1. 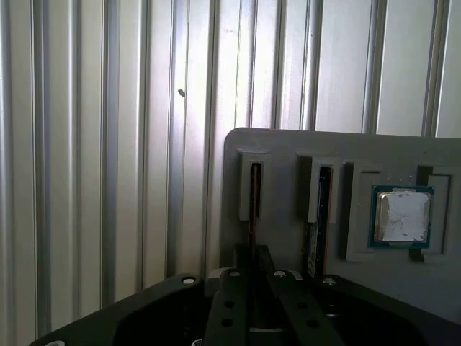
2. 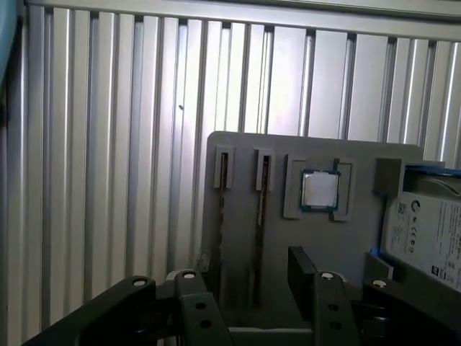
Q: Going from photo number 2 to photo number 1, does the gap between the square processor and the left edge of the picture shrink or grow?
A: Grow
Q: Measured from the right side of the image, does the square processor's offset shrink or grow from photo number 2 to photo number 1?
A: Shrink
